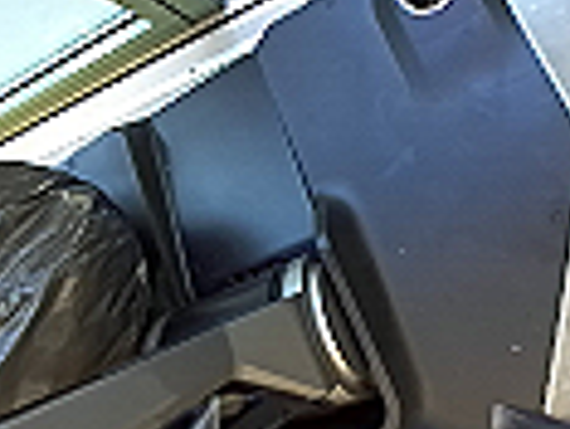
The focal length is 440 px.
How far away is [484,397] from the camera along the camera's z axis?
347 millimetres

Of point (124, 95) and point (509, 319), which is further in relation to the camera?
point (124, 95)

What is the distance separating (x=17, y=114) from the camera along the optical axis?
956 millimetres

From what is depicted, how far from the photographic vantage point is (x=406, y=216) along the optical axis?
389 millimetres

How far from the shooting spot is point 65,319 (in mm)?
336

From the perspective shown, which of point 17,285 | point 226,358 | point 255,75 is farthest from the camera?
point 255,75

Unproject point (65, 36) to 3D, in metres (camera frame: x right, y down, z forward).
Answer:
(-0.434, -0.354, 0.887)

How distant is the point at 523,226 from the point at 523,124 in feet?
0.280

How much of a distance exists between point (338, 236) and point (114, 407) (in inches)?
9.40

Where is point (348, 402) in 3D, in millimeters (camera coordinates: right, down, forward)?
(51, 150, 348)

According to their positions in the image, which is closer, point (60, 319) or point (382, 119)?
point (60, 319)

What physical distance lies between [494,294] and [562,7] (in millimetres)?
470

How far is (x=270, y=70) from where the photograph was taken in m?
0.456

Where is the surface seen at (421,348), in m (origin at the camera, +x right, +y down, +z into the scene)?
(0.115, 0.114, 0.368)

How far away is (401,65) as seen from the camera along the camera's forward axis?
1.309 feet

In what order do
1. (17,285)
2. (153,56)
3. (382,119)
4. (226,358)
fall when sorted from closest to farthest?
(226,358) → (17,285) → (382,119) → (153,56)

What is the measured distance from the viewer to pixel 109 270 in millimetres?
365

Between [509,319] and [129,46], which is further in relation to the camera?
[129,46]

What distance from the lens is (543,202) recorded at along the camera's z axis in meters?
0.349

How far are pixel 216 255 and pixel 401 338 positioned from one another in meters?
0.228

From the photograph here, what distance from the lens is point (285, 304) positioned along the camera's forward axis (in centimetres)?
32.1

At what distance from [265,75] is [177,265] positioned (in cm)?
23.3

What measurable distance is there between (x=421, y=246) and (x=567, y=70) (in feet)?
1.342
